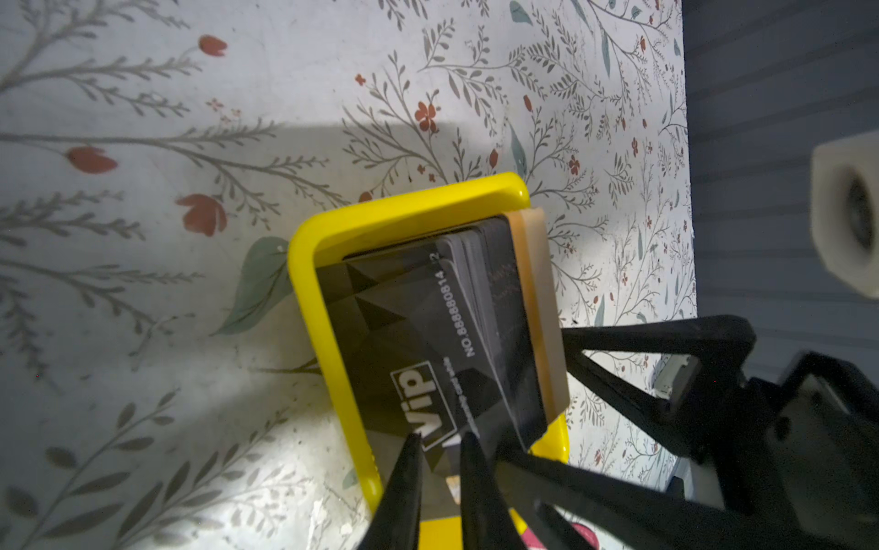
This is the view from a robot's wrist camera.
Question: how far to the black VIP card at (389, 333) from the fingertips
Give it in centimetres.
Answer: 3.7 centimetres

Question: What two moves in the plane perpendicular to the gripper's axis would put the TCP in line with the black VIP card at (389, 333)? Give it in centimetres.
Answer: 1.4 centimetres to the left, then 3.1 centimetres up

